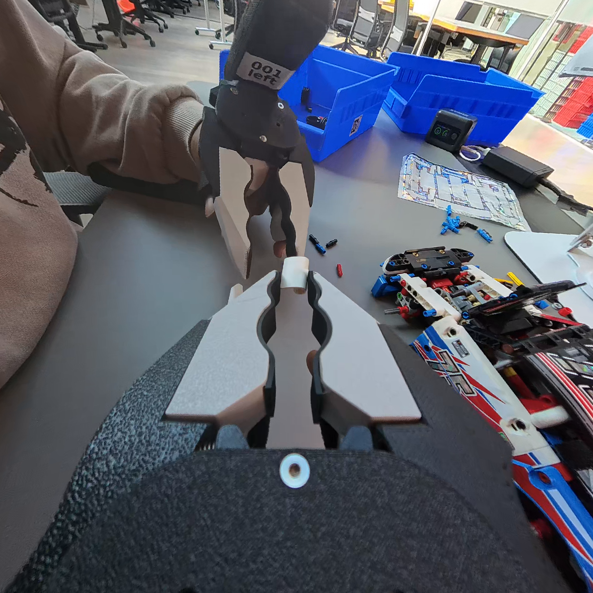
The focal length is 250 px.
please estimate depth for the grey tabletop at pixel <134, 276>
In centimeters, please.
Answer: I'd say 23 centimeters.
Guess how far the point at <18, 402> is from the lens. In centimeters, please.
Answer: Roughly 16 centimeters from the viewpoint.
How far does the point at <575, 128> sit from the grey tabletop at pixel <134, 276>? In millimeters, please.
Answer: It's about 5817 millimeters.
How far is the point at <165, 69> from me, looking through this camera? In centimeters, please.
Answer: About 277 centimeters from the camera.
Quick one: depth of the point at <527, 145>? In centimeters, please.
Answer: Its depth is about 291 centimeters.
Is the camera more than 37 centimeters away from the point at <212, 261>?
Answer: Nope.
